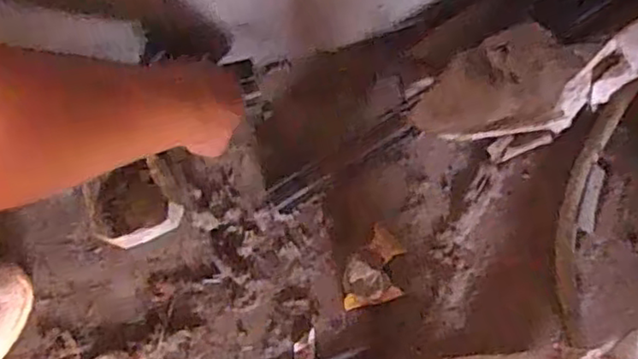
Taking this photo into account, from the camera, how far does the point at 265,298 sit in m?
0.646

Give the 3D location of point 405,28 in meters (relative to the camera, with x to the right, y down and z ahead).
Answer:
(0.093, -0.161, 0.695)

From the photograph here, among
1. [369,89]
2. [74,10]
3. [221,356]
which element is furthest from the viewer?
[369,89]

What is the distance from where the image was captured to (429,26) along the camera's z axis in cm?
69.4

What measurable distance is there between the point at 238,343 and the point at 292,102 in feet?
0.880

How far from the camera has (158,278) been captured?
2.152 ft

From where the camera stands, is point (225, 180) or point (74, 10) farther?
point (225, 180)

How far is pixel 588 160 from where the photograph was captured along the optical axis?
0.650 m

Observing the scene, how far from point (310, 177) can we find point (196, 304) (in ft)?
0.558

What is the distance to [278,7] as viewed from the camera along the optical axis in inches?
24.61

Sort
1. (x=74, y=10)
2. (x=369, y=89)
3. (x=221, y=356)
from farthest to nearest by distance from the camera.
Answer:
1. (x=369, y=89)
2. (x=221, y=356)
3. (x=74, y=10)

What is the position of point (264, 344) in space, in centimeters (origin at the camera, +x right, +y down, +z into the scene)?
(-5.3, 16.1, 63.6)

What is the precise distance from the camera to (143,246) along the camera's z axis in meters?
0.661

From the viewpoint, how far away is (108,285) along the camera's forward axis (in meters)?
0.657

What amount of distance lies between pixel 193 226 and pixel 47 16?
0.801 feet

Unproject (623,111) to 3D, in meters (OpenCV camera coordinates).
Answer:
(0.312, -0.070, 0.668)

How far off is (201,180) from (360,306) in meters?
0.205

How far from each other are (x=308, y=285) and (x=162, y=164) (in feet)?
0.627

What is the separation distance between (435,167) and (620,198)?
18.5cm

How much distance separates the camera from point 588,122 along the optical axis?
0.659 m

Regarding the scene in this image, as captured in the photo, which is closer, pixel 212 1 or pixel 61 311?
pixel 212 1

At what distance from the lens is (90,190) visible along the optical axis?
2.142 feet

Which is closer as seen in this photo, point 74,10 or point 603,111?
point 74,10
